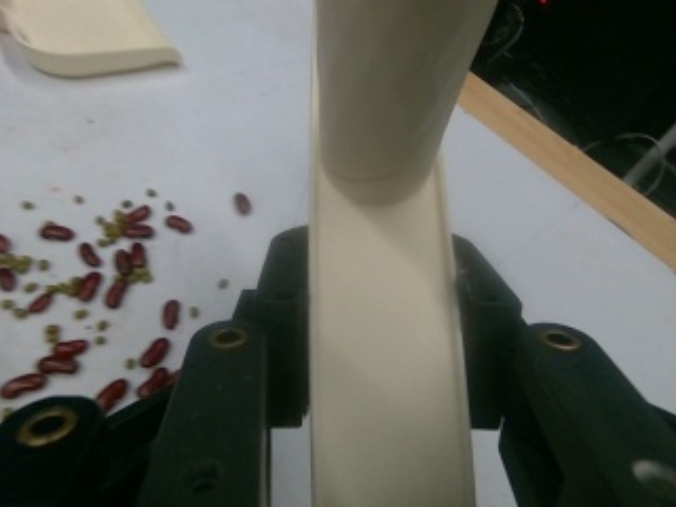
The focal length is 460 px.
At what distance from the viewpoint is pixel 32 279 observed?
0.216m

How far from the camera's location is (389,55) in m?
0.071

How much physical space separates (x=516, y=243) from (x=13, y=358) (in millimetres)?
286

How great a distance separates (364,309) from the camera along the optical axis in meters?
0.084

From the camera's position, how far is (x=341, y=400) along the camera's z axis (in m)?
0.076

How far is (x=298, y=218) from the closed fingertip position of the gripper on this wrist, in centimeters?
17.1

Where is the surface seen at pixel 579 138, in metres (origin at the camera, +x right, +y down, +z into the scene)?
(0.872, -0.415, 1.662)

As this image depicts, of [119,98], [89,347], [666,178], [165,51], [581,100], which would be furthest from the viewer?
[581,100]

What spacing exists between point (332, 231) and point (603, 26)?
72.02 inches

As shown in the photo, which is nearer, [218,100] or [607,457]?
[607,457]

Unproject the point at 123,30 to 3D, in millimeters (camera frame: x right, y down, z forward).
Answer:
(-170, -177, 359)

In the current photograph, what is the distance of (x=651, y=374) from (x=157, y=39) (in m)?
0.413

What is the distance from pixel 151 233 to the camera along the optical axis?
246 mm

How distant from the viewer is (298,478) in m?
0.189

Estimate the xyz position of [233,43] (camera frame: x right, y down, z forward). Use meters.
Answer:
(-0.089, -0.179, 0.388)

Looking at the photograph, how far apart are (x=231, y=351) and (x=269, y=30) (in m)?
0.409

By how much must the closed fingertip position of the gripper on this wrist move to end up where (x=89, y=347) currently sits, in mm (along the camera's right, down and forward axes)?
(-118, 35, 89)

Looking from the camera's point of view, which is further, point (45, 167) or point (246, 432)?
point (45, 167)

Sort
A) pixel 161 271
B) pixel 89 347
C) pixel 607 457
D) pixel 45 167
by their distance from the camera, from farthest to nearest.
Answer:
pixel 45 167 → pixel 161 271 → pixel 89 347 → pixel 607 457

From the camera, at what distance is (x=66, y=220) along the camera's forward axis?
0.242 meters

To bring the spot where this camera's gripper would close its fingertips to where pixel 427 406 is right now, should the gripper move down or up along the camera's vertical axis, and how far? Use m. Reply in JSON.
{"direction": "down", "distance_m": 0.019}

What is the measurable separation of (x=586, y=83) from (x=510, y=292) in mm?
1838

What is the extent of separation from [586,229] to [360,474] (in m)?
0.318

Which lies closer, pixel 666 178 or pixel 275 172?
pixel 275 172

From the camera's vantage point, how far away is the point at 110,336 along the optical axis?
207 mm

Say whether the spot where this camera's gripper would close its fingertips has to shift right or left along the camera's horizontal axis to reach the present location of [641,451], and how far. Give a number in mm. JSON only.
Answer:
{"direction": "right", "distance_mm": 27}

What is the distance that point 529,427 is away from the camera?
0.068m
